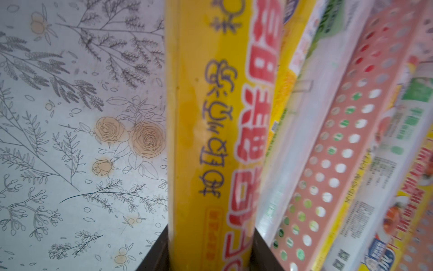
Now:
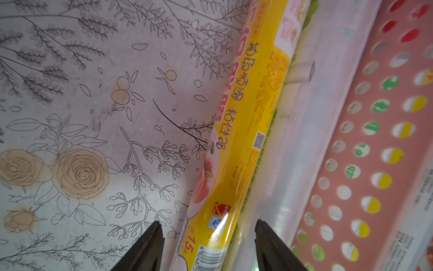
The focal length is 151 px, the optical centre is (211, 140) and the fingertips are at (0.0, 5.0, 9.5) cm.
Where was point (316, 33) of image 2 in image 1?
[315, 63]
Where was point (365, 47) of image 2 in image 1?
[344, 72]
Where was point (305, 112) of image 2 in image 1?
[305, 111]
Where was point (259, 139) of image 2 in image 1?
[275, 126]
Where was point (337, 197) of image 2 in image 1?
[322, 168]
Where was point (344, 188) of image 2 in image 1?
[327, 161]
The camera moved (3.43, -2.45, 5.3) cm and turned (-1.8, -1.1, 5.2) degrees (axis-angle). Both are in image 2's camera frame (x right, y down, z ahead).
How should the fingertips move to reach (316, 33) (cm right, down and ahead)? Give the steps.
In image 1: (315, 63)
Lens distortion: small
Without the rotation = (315, 63) rotated by (1.8, 1.1, -5.2) degrees = (313, 46)
Shift in y = 46 − 33 = 13 px
Pixels from centre = 46 − 140 = -94 px
Depth = (focal length × move down − pixels from centre × move ahead) / shift = (151 × (-2.45) − (-94) × 5.3) / 13 = (-369.95 − (-498.2)) / 13 = 128.25 / 13 = 9.9 cm
Right of the camera ≈ 6.9 cm
Down from the camera ≈ -6.5 cm
Offset = (right, down, depth) − fingertips = (6.9, -6.5, 9.9) − (0.0, 5.0, 9.5) = (6.9, -11.5, 0.4) cm
Between the fingers? no
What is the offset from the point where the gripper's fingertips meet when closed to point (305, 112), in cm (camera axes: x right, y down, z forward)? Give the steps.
In image 1: (305, 111)
Lens distortion: small
Without the rotation = (305, 111) rotated by (1.8, 1.1, -5.2) degrees = (306, 97)
Shift in y = 97 − 112 = -15 px
Pixels from centre = 97 − 140 = -43 px
Depth = (focal length × move down − pixels from centre × move ahead) / shift = (151 × (-2.45) − (-43) × 5.3) / (-15) = (-369.95 − (-227.9)) / (-15) = -142.05 / (-15) = 9.5 cm
Right of the camera ≈ 5.9 cm
Down from the camera ≈ -1.6 cm
Offset = (right, down, depth) − fingertips = (5.9, -1.6, 9.5) − (0.0, 5.0, 9.5) = (5.9, -6.6, 0.0) cm
Between the fingers? no
